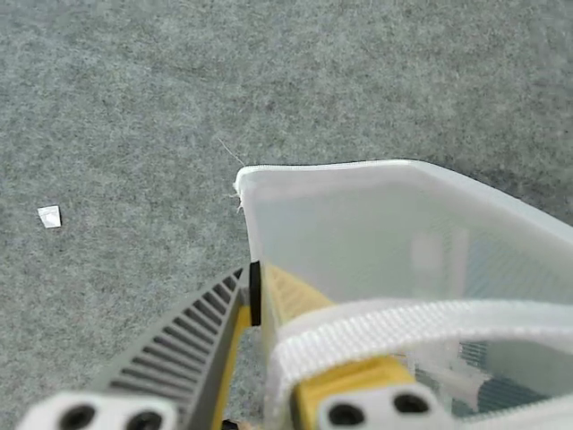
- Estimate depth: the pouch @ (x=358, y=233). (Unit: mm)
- 206 mm.
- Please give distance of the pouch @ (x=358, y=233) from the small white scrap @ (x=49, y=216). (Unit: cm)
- 19.9 cm.
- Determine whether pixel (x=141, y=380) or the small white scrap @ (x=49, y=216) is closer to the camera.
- Pixel (x=141, y=380).
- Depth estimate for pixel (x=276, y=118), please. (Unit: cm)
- 26.8 cm.
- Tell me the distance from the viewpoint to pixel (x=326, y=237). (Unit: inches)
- 8.0 in.
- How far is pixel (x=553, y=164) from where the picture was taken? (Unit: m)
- 0.277 m.
